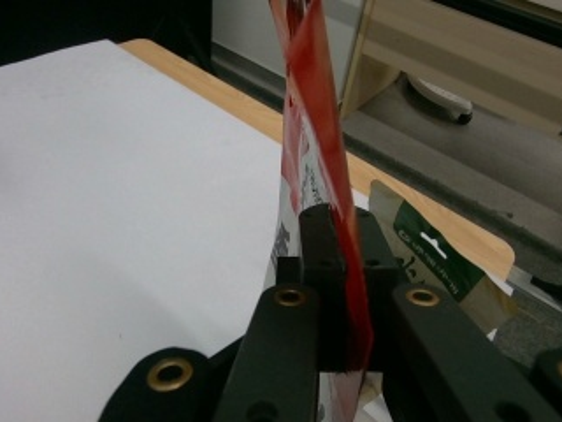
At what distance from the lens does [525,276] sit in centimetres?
120.2

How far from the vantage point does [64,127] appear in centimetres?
54.5

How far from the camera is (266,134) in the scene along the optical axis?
0.611 meters

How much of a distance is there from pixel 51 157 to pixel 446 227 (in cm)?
53.1

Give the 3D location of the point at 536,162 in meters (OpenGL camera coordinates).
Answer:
(1.163, 0.220, -1.669)

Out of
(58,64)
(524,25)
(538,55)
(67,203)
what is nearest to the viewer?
(67,203)

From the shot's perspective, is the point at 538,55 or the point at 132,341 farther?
the point at 538,55

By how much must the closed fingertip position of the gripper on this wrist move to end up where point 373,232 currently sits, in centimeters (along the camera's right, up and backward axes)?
(0.9, 0.3, 1.6)

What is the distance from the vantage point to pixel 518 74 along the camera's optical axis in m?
1.196

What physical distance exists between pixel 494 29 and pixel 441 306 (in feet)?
4.638

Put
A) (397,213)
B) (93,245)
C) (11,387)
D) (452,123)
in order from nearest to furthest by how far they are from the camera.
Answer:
(397,213), (11,387), (93,245), (452,123)

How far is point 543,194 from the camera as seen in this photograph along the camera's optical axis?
5.005 feet

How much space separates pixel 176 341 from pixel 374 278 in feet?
1.030

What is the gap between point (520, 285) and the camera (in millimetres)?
1185

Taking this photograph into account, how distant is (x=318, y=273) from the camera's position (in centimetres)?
8.0

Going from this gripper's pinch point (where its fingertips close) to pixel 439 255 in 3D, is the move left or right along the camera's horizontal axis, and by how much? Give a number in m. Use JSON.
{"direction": "right", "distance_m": 0.097}

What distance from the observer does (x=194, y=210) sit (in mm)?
464

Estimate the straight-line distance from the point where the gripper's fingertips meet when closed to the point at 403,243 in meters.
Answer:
0.206

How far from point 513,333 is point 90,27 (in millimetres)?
1770

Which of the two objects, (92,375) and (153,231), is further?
(153,231)

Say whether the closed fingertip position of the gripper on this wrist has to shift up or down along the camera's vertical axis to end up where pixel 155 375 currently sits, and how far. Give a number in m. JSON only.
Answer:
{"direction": "down", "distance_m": 0.016}

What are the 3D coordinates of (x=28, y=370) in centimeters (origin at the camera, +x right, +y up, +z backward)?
(-20.8, -13.2, -32.3)

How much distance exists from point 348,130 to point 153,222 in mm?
1375

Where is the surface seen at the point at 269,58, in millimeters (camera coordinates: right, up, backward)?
(-50, 706, -1770)

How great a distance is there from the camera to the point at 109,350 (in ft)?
1.117

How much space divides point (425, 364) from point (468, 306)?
9.10 inches

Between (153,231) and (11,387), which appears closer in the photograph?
(11,387)
